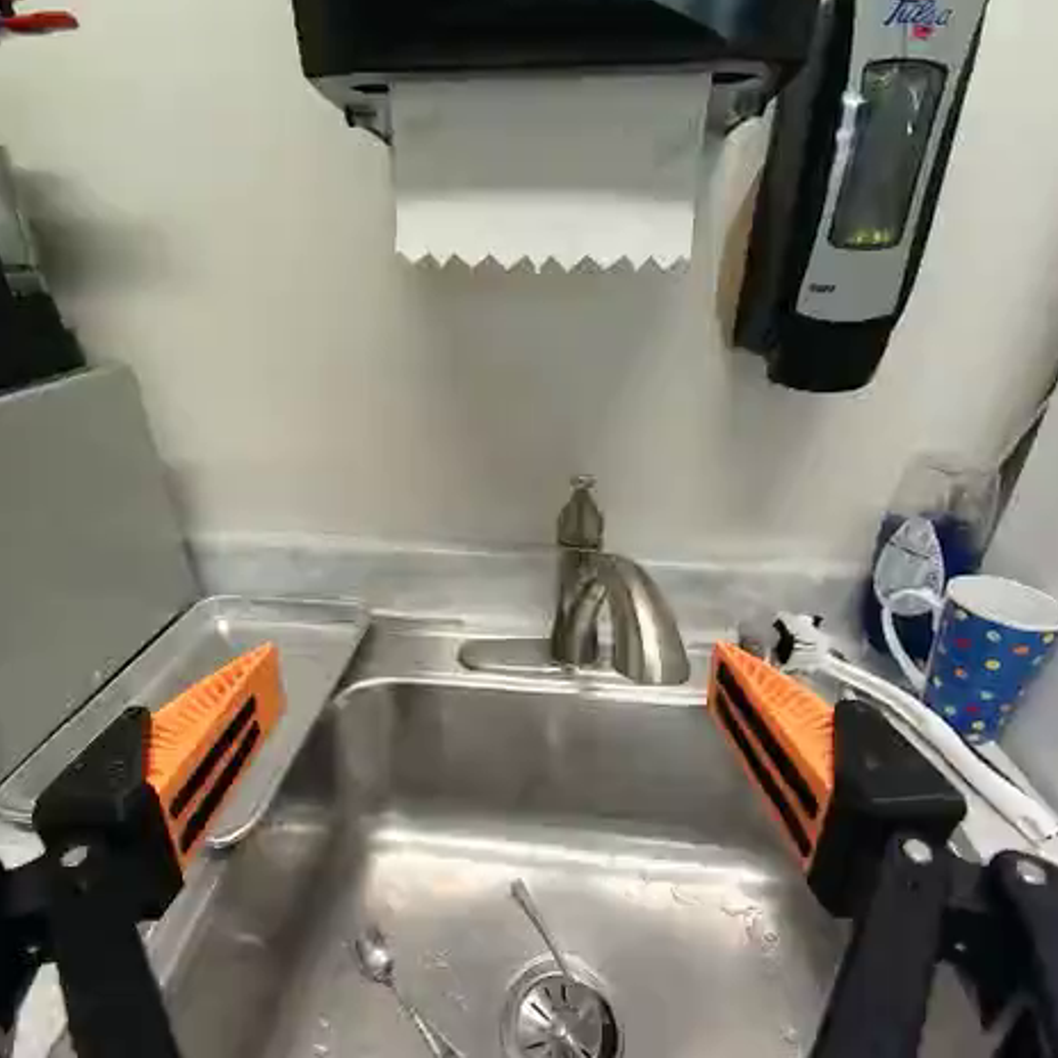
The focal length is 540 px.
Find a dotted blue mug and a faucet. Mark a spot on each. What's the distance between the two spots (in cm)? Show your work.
Dotted blue mug: at (999, 625), depth: about 44.6 cm
Faucet: at (639, 623), depth: about 36.8 cm
Gap across the image: about 32.5 cm
Depth gap = 44.6 - 36.8 = 7.8 cm
Total distance = sqrt(gap across the image^2 + depth gap^2) = sqrt(32.5^2 + 7.8^2) = 33.4 cm
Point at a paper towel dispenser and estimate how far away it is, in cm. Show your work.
Pixel: (375, 21)
Edge pixels: (302, 52), (806, 52)
Apparent span = 806 - 302 = 504 px
True span: about 28.5 cm
Distance = focal length * true span / apparent span = 540 * 28.5 / 504 = 30.5 cm
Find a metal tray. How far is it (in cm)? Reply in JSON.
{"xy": [315, 635], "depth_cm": 67.5}
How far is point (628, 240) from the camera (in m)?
0.355
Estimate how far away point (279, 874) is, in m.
0.475
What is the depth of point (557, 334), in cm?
57.0
